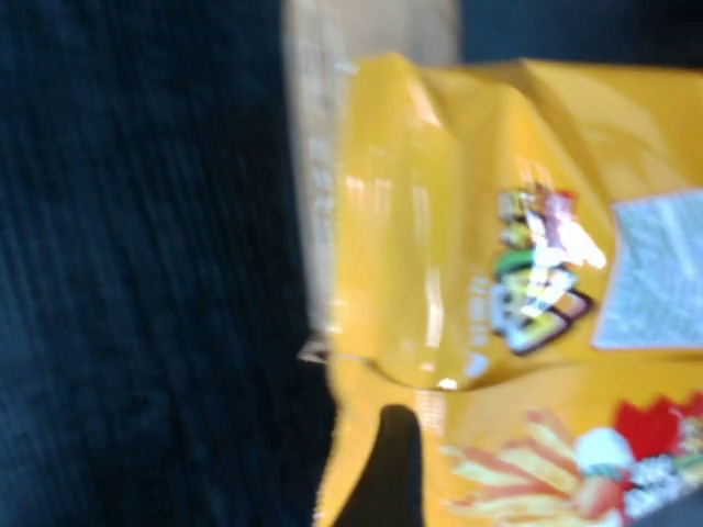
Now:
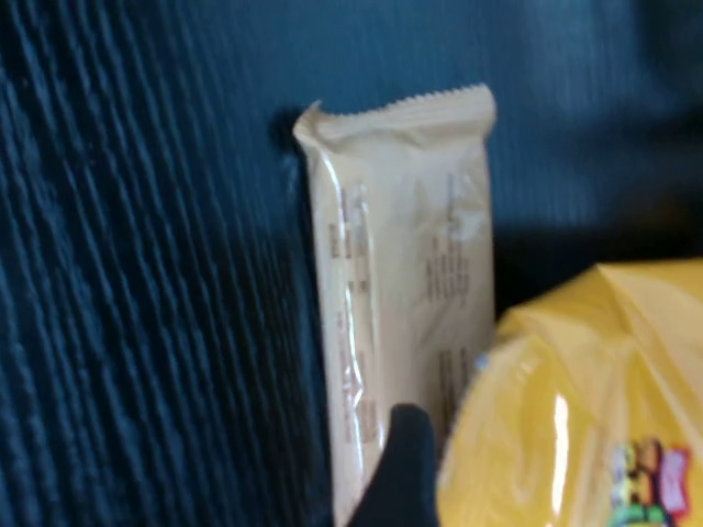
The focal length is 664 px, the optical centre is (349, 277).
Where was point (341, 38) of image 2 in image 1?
out of view
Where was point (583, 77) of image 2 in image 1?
out of view
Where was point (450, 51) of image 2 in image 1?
out of view
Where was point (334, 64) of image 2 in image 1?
out of view
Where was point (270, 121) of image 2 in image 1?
out of view
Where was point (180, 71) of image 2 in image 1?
out of view
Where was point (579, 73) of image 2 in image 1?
out of view
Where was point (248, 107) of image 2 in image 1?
out of view
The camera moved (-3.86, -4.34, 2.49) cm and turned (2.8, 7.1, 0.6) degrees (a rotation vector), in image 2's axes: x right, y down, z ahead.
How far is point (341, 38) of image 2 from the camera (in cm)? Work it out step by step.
Match in image 1: out of view, so can't triangulate
Estimated depth ≈ 18.7 cm
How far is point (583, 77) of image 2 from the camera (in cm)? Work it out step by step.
Match in image 1: out of view, so can't triangulate
Estimated depth ≈ 22.8 cm
